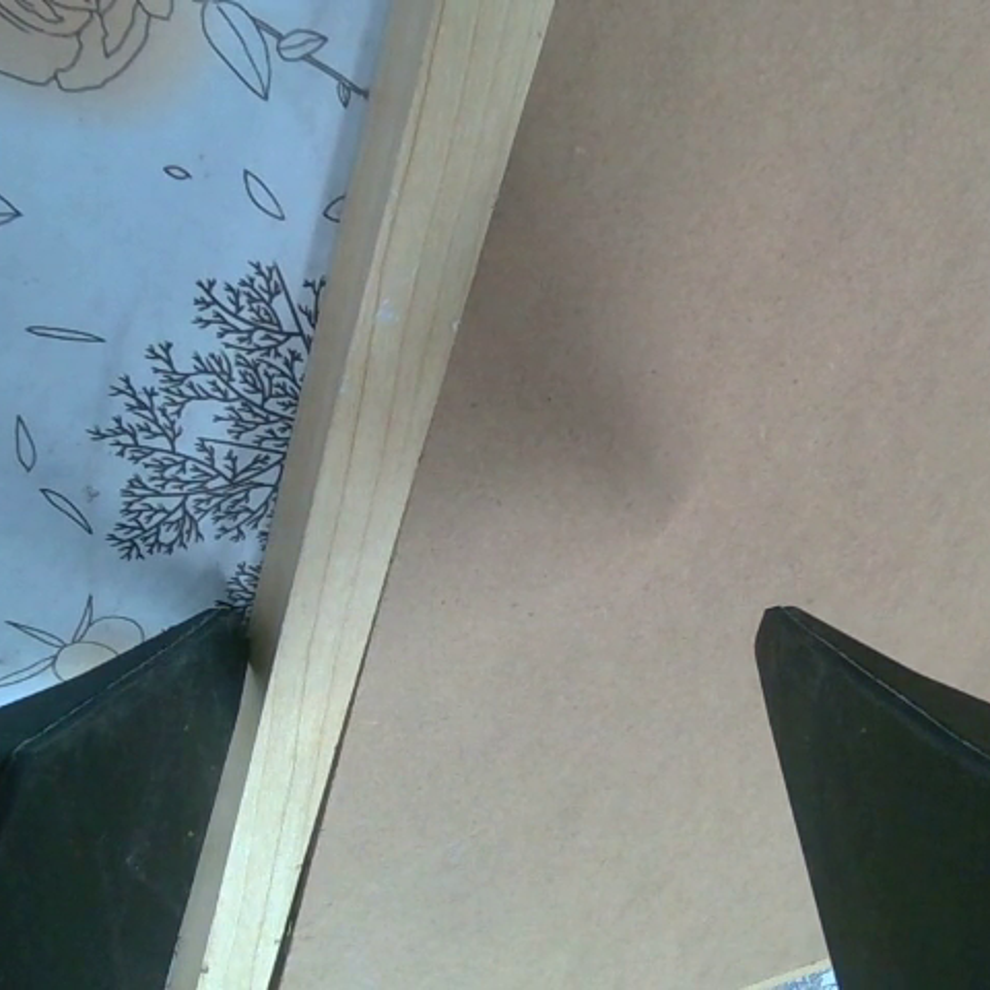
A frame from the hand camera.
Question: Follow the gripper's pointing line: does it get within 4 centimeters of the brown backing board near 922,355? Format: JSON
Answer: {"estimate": false}

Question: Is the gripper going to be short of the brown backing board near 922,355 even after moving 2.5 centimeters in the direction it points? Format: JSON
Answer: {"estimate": true}

